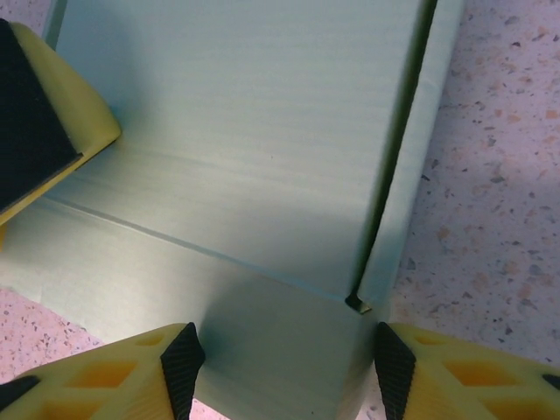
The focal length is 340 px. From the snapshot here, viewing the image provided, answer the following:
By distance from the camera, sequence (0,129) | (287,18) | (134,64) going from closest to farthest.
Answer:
(0,129) → (287,18) → (134,64)

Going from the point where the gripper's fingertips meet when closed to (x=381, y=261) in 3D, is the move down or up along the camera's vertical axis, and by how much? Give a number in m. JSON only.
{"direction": "up", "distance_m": 0.023}

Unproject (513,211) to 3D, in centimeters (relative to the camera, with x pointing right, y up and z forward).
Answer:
(6.8, 0.1, 10.0)

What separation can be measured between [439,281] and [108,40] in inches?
5.73

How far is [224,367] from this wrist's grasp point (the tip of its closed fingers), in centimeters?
2.0

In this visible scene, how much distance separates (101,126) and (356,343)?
3.72 inches

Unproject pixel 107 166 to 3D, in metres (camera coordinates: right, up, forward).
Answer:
(-0.062, 0.017, 0.122)

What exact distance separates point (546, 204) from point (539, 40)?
5.0 centimetres

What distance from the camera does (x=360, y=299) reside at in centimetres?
8.5

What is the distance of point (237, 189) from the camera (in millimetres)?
99

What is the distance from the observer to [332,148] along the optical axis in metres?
0.089

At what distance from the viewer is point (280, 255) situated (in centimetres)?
9.2

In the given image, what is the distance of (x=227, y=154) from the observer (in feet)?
0.334

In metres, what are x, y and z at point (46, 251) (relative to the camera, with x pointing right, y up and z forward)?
(-0.091, -0.015, 0.132)

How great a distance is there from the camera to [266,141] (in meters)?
0.097

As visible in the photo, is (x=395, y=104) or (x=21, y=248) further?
(x=21, y=248)

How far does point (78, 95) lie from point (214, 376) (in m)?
0.089

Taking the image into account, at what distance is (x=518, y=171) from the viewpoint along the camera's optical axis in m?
0.100

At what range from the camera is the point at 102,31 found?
13.1cm

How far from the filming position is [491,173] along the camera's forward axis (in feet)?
0.338

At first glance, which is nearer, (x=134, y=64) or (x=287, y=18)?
(x=287, y=18)

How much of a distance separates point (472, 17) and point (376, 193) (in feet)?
0.248

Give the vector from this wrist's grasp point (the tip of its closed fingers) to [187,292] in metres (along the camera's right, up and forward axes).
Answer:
(-0.030, 0.011, 0.010)

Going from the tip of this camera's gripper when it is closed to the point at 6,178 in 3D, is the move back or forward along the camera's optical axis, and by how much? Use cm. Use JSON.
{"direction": "back", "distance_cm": 2.1}

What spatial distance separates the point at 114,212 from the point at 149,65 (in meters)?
0.053

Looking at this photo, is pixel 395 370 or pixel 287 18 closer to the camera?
pixel 395 370

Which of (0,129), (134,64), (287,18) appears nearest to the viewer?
(0,129)
